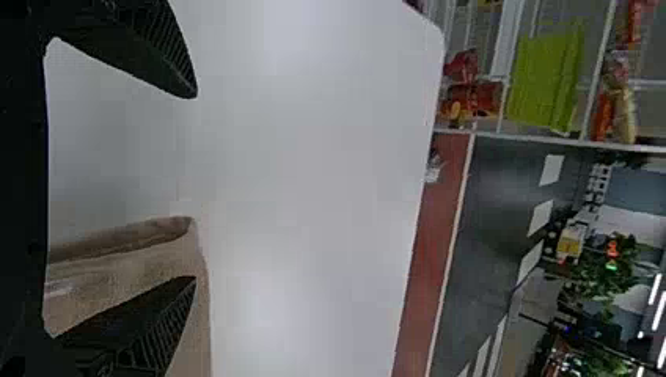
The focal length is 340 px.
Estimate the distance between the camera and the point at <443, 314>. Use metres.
3.25 m
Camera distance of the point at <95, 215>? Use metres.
0.22 m
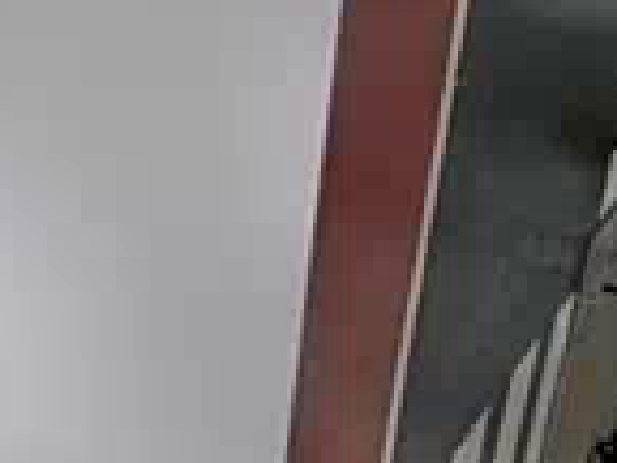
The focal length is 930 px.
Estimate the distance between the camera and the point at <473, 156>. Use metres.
3.66 m
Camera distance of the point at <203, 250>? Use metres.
0.55 m
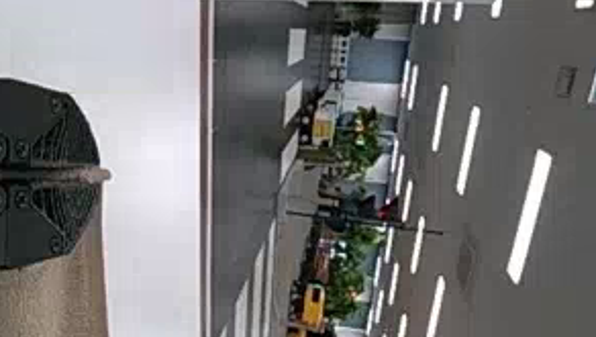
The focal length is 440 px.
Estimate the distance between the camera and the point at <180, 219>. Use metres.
0.58 m
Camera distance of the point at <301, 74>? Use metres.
8.05 m
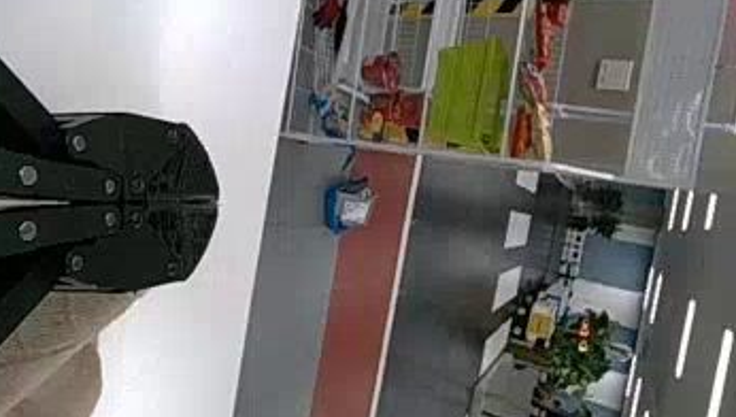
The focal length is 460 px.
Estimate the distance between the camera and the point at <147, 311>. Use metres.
0.52 m
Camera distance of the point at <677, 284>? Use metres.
8.67 m
